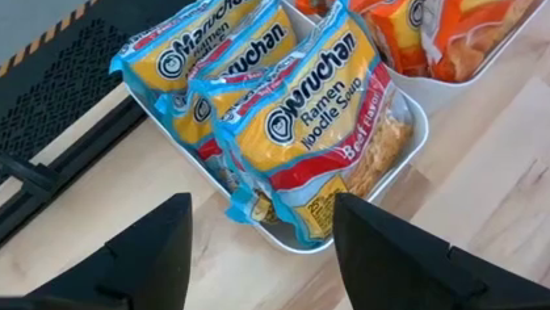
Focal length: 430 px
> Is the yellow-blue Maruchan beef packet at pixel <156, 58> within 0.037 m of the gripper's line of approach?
no
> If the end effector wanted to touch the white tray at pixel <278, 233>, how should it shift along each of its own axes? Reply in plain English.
The TCP reaches the white tray at pixel <278, 233> after a tool-frame translation of 0.027 m to the right, 0.102 m down and 0.152 m forward.
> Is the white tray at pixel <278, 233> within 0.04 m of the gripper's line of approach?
no
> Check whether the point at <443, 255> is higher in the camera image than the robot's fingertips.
No.
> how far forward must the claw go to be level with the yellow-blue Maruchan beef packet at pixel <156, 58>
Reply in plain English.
The yellow-blue Maruchan beef packet at pixel <156, 58>: 0.204 m.
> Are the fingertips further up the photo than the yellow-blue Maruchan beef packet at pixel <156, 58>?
No.
